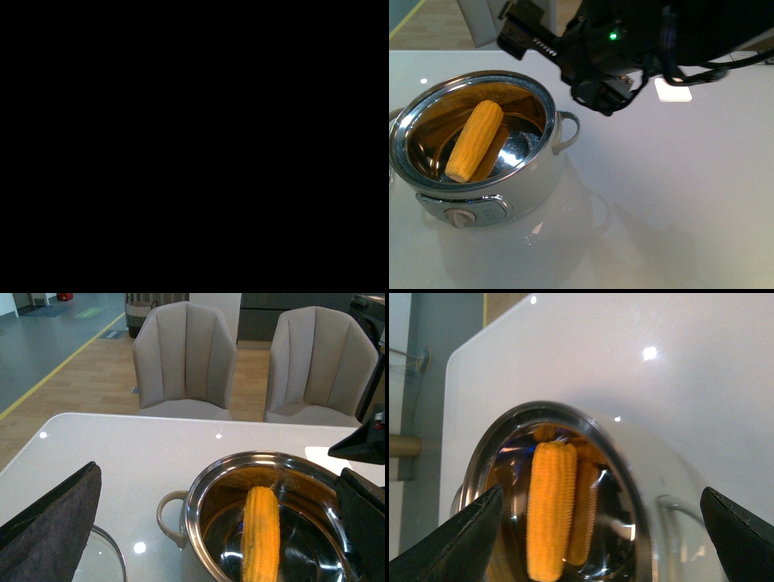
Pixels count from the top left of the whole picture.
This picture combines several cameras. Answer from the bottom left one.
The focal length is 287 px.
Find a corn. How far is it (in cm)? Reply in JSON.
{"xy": [260, 528], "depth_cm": 34.0}
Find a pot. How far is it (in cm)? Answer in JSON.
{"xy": [195, 525], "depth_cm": 34.4}
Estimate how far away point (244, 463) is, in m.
0.432
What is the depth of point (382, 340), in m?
1.868
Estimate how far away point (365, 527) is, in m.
0.085
